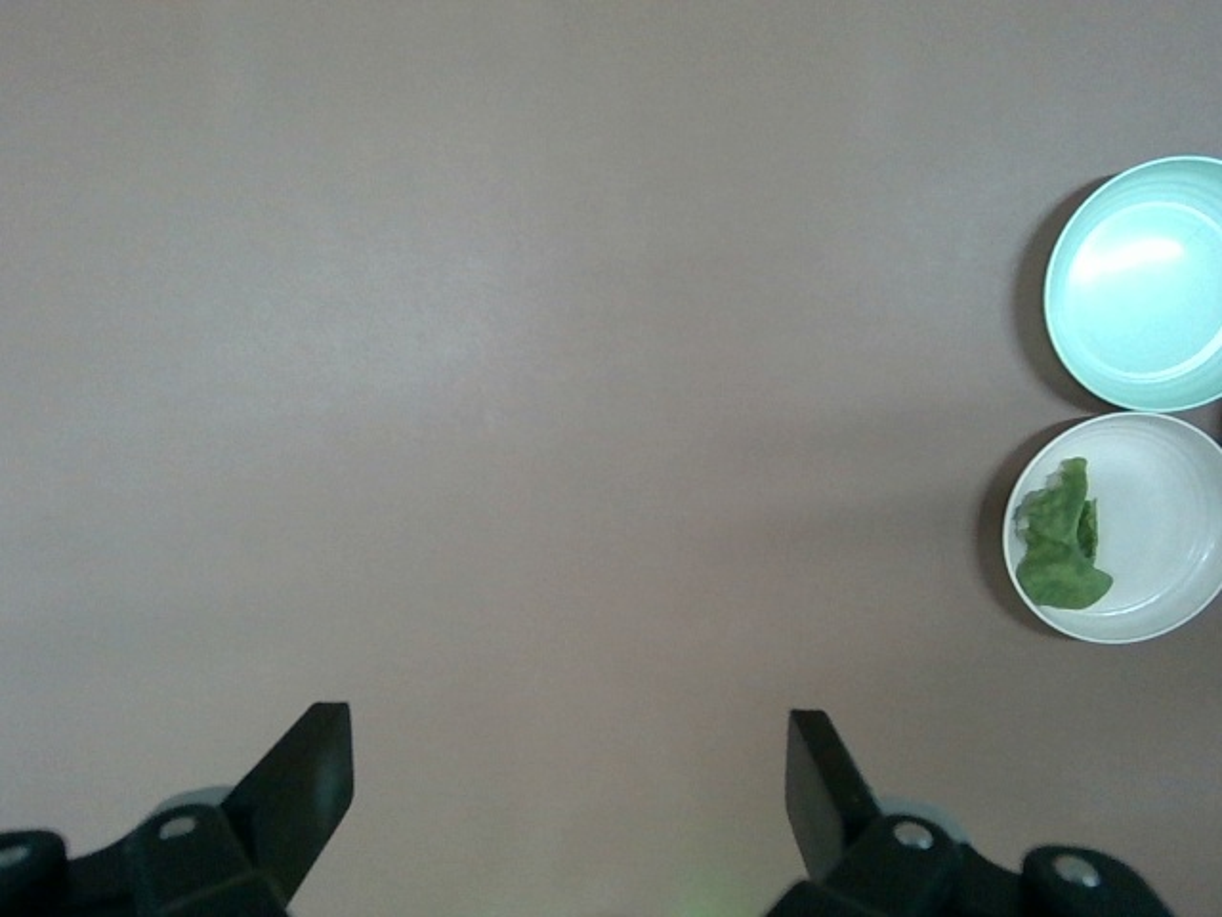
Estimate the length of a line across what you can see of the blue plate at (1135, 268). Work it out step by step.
Real size ≈ 18.7 cm
Edges: (1133, 169), (1133, 407)
Apparent size = 407 − 169 = 238 px
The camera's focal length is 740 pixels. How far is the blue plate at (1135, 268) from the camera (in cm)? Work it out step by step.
Distance from the camera = focal length × real size ÷ apparent size = 740 × 18.7 ÷ 238 = 58.1 cm
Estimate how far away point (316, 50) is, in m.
0.593
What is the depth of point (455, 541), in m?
0.650
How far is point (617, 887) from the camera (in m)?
0.694
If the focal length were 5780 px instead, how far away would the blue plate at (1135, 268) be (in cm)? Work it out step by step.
Distance from the camera = focal length × real size ÷ apparent size = 5780 × 18.7 ÷ 238 = 454.1 cm
